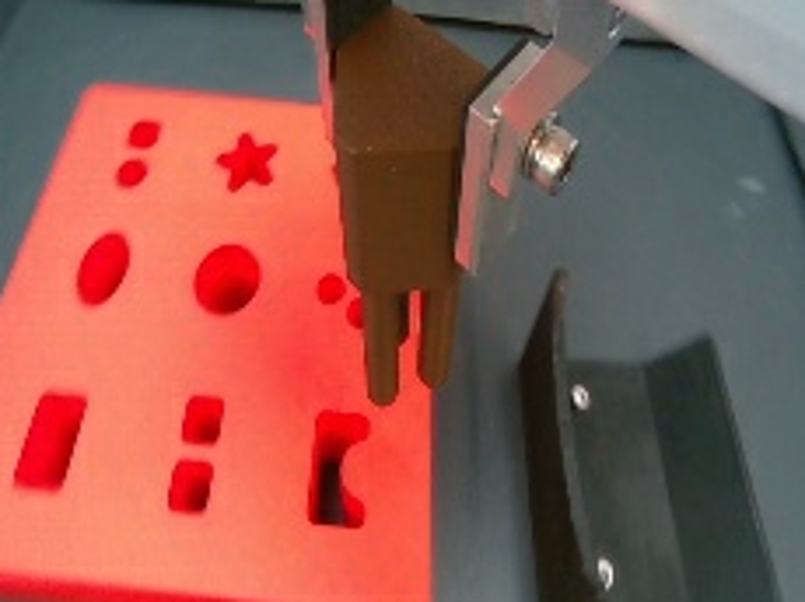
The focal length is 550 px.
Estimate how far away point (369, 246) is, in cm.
14.7
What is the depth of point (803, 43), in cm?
6.0
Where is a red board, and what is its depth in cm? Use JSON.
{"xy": [162, 411], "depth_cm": 26.3}
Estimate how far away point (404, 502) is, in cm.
25.0
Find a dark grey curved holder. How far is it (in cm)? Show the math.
Pixel: (645, 495)
Edge pixels: (530, 466), (739, 448)
Apparent span = √((739 - 530)² + (466 - 448)²) = 210 px
Actual span ≈ 10.8 cm
Depth = focal length · actual span / apparent span = 550 · 10.8 / 210 = 28.3 cm
